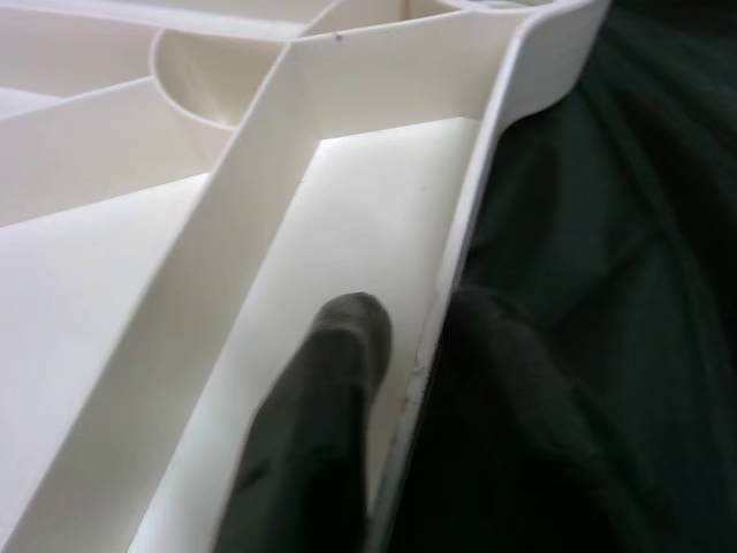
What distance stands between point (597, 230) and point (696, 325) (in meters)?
0.033

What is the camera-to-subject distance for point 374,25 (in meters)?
0.130

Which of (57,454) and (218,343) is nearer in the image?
(57,454)

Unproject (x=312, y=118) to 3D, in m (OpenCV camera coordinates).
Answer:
(-0.022, -0.055, 0.161)

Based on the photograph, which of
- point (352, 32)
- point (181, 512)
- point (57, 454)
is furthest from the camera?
point (352, 32)

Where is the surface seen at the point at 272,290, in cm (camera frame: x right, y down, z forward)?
(-3.1, 0.5, 14.1)

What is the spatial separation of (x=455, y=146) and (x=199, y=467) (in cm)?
11.9

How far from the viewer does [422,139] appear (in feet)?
0.516

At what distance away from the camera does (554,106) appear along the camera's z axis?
141mm

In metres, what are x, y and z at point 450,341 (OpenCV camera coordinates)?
(0.013, 0.011, 0.081)

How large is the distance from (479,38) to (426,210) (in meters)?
0.053

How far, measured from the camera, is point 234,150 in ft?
0.427

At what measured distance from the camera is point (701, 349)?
3.92 inches

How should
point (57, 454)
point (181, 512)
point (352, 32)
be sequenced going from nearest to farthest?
1. point (57, 454)
2. point (181, 512)
3. point (352, 32)

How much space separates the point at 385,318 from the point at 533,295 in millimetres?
36

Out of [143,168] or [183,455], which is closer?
[183,455]

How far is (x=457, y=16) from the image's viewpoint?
0.443ft

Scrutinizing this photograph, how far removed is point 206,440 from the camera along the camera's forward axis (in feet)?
0.395

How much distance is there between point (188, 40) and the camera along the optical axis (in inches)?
6.23

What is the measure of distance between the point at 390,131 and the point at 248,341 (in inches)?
3.43

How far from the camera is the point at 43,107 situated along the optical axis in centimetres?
14.8

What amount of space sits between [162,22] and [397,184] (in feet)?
0.283

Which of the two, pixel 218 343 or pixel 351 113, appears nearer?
pixel 218 343
